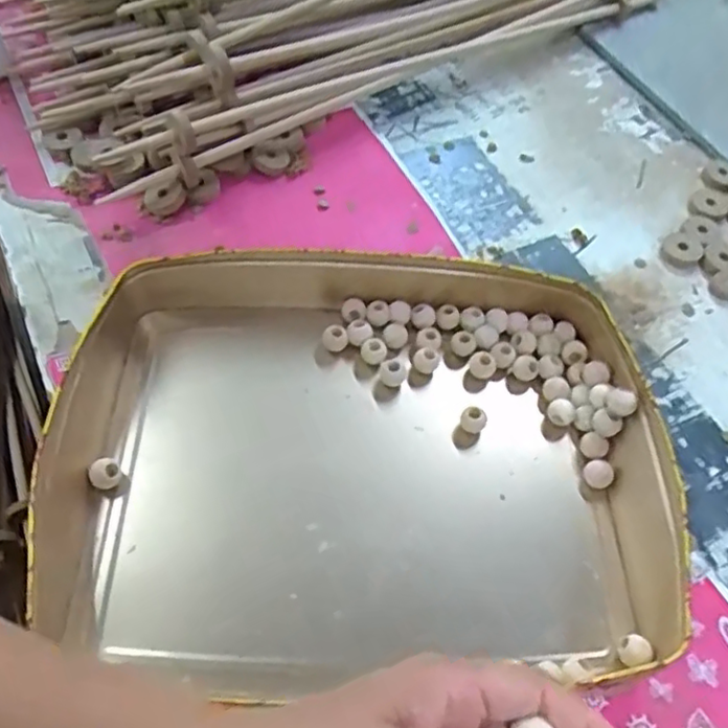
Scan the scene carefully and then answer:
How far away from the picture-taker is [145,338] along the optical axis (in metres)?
0.501

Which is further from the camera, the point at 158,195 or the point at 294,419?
the point at 158,195

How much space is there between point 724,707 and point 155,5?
67.8 centimetres

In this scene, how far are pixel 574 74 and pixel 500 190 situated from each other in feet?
0.685

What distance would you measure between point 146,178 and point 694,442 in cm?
48.3

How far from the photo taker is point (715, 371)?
0.538m

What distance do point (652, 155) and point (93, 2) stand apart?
55.3 cm

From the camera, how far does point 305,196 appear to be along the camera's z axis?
0.604 meters

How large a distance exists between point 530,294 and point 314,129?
0.270 m

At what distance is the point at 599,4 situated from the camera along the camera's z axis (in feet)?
2.488

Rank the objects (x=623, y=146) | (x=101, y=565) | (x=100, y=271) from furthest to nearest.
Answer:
(x=623, y=146)
(x=100, y=271)
(x=101, y=565)

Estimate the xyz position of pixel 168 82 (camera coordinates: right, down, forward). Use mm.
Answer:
(-165, -238, 565)

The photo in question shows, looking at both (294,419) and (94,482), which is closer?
(94,482)

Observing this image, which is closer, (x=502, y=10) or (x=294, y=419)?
(x=294, y=419)

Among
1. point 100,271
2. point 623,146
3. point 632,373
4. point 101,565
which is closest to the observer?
point 101,565

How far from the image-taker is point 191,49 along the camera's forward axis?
0.571 meters

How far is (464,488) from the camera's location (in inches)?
18.14

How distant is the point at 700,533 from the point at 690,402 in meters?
0.107

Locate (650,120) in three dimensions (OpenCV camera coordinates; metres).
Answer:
(0.300, -0.255, 0.702)

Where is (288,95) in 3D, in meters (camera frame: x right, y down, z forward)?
(-0.068, -0.242, 0.603)

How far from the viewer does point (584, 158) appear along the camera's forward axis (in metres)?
0.663

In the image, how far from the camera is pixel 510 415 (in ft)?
1.621

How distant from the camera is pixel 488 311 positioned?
0.519 meters
